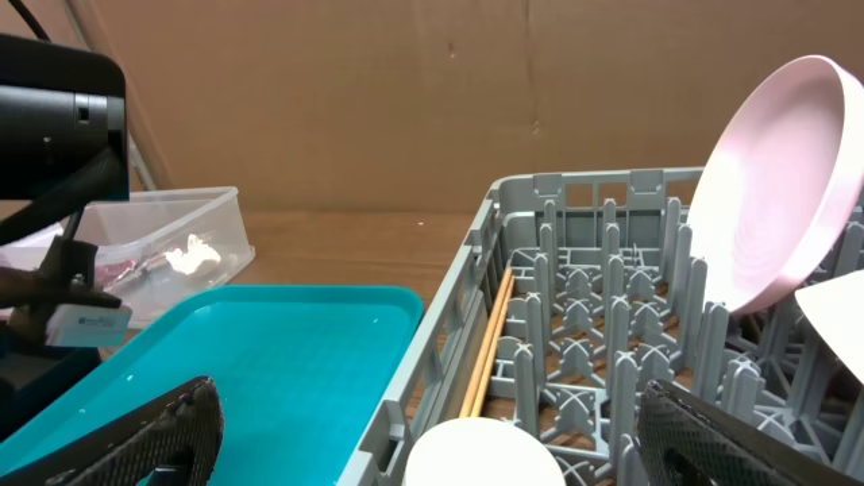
Query: Suppose you drive the end effector forward by 39 cm. Would you still come up short of the pink plate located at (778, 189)?
A. Yes
B. No
Result: B.
Query: How far do the fingertips need to slide left or right to match up with the teal tray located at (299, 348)?
A. right by 13 cm
B. left by 13 cm
Result: B.
Query: Side of the pink plate with respect to the end effector: left or right?
A. right
B. left
Result: A.
